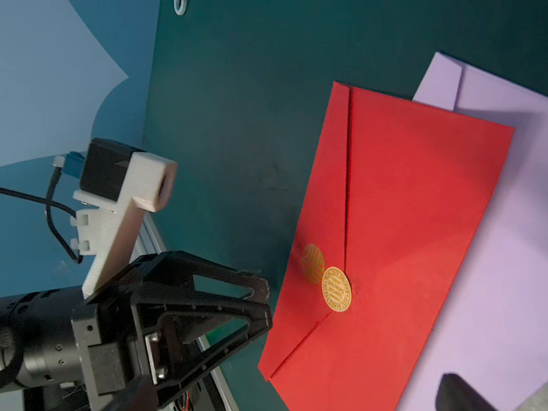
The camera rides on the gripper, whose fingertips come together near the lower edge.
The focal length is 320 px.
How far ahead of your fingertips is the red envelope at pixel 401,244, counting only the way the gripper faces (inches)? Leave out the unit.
3.3

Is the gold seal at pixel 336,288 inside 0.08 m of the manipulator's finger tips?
no

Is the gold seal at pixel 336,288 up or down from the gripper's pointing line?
down

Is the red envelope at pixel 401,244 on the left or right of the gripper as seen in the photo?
right

